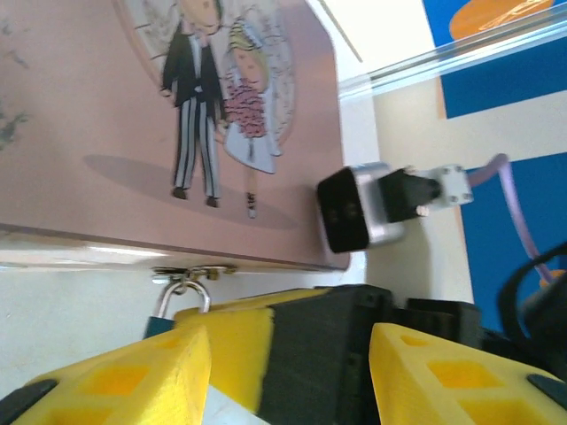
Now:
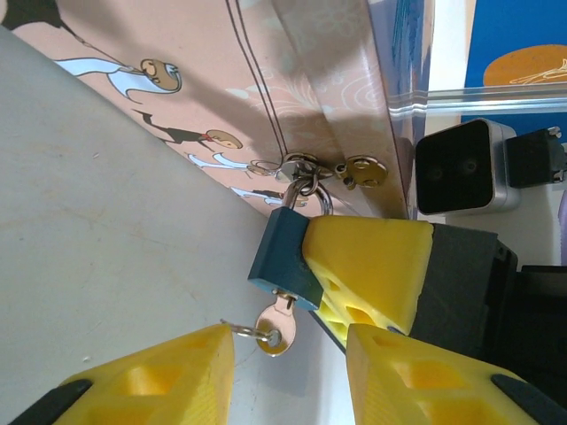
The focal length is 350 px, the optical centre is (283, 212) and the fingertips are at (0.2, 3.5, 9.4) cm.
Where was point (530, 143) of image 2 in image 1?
[392, 183]
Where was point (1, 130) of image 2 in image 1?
out of view
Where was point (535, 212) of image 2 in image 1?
[417, 240]
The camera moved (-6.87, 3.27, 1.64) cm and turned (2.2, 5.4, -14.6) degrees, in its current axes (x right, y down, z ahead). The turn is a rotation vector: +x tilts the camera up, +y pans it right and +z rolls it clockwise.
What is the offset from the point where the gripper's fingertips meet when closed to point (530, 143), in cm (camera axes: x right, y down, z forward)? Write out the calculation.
Same point in image 1: (392, 183)
Lens distortion: small
With the camera's turn undone = (392, 183) rotated by (-2.2, -5.4, 14.6) degrees = (359, 220)
Parallax in x = 359 - 530 = -171 px
Pixels from centre = 359 - 283 = 76 px
Depth = (focal length * move right - pixels from centre * move ahead) / parallax = (350 * (-6.87) - 76 * 1.64) / (-171) = (-2404.5 - 124.64) / (-171) = -2529.14 / (-171) = 14.8 cm
Right of the camera = (x - centre x) * depth / focal length = (530 - 283) * 14.8 / 350 = 10.4 cm
Down from the camera = (y - centre y) * depth / focal length = (143 - 212) * 14.8 / 350 = -2.9 cm
Offset = (right, down, depth) - fingertips = (10.4, -2.9, 14.8) - (0.2, 3.5, 9.4) = (10.2, -6.4, 5.4) cm
Would closing now pinch that exact spot? no
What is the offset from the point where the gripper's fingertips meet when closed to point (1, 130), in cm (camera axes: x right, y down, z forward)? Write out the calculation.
Same point in image 1: out of view, so can't triangulate
Estimated depth ≈ 8.3 cm
Right of the camera = (x - centre x) * depth / focal length = (1 - 283) * 8.3 / 350 = -6.7 cm
Down from the camera = (y - centre y) * depth / focal length = (130 - 212) * 8.3 / 350 = -1.9 cm
Offset = (right, down, depth) - fingertips = (-6.7, -1.9, 8.3) - (0.2, 3.5, 9.4) = (-6.9, -5.4, -1.1) cm
Would closing now pinch that exact spot? no
